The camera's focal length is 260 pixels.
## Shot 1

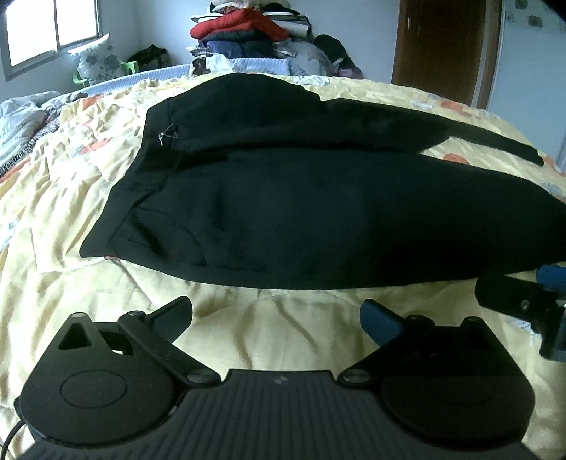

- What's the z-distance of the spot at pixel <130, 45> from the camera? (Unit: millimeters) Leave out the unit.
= 1846
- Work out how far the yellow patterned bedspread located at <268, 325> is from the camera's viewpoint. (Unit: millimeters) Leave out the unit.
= 155
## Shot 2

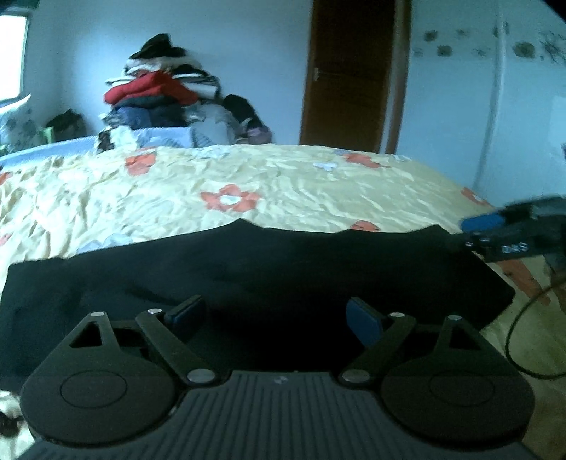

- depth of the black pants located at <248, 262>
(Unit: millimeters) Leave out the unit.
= 240
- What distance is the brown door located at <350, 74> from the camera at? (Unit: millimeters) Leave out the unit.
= 2115
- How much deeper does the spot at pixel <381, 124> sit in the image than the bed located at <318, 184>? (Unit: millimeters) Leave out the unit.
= 1844
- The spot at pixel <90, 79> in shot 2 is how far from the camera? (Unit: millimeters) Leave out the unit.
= 1747
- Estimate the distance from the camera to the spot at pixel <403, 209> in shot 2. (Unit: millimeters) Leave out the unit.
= 427
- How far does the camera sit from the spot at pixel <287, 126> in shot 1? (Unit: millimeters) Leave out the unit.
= 315
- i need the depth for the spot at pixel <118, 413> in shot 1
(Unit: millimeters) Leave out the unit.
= 40
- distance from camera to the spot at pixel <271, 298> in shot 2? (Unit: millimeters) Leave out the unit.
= 204
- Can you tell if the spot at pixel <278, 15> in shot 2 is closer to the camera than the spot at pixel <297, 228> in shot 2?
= no
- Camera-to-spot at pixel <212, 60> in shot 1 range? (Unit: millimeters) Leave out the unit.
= 805
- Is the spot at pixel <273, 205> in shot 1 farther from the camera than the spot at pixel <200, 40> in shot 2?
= no
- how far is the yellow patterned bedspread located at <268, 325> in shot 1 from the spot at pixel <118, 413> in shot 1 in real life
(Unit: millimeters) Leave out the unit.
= 120
